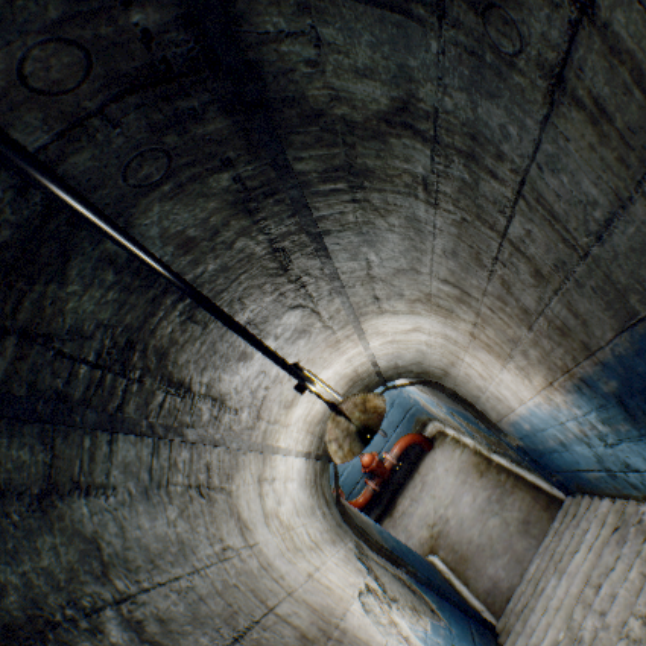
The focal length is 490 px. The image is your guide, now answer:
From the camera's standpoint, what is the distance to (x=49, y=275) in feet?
3.70

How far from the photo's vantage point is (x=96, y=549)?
1470mm

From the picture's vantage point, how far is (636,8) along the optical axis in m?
0.73

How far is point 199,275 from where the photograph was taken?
157cm

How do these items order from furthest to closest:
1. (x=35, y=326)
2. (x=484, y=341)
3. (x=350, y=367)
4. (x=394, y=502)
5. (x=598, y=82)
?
(x=394, y=502), (x=350, y=367), (x=484, y=341), (x=35, y=326), (x=598, y=82)

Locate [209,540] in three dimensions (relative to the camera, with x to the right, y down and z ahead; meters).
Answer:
(-0.43, 0.84, 2.14)

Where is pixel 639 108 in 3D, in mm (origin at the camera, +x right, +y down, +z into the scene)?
(664, -448, 899)

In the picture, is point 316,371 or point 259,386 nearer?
point 259,386

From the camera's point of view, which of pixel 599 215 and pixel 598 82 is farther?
pixel 599 215

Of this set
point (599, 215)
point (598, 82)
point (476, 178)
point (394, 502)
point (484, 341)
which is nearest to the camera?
point (598, 82)

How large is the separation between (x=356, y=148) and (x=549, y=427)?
3.21m

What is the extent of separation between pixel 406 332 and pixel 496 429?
2544mm

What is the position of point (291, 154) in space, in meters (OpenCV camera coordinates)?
(-0.09, -0.48, 1.34)

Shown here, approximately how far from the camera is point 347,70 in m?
1.10

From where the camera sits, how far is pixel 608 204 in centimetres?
121

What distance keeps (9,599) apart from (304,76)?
1.29 meters

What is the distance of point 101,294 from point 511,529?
643cm

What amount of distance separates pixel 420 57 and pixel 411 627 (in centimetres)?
372

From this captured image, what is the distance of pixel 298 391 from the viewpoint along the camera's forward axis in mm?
2933

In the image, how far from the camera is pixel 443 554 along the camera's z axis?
7.02 m

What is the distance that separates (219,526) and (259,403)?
22.4 inches

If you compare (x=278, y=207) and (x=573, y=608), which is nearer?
(x=278, y=207)

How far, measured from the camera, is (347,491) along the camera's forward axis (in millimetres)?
8578
